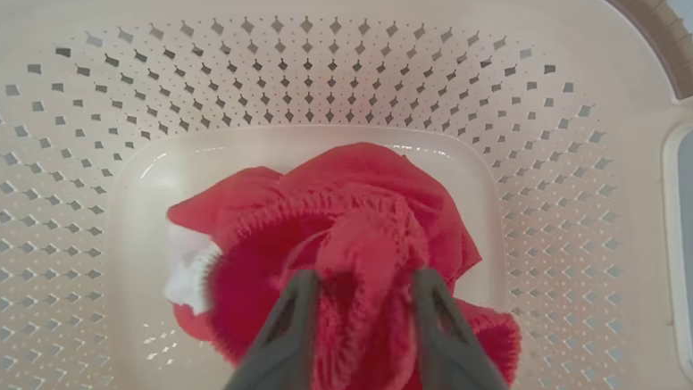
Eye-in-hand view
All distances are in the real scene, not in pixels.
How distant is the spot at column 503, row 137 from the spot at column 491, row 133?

The straight-line distance between the spot at column 491, row 133 and the spot at column 503, row 137 is 0.6 centimeters.

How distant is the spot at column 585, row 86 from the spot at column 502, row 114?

The straight-line distance between the spot at column 502, row 114 and the spot at column 585, row 86 is 4.0 centimeters.

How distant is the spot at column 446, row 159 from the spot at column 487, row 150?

The straight-line distance between the spot at column 487, row 150 and the spot at column 446, row 159 is 3.0 centimeters.

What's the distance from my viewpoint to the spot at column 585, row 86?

The depth of the spot at column 585, row 86 is 16.0 centimeters.

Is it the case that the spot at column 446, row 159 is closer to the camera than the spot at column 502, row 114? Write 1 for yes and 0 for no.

0

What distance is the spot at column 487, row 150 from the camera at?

As far as I can tell, the spot at column 487, row 150 is 21.2 centimeters from the camera.

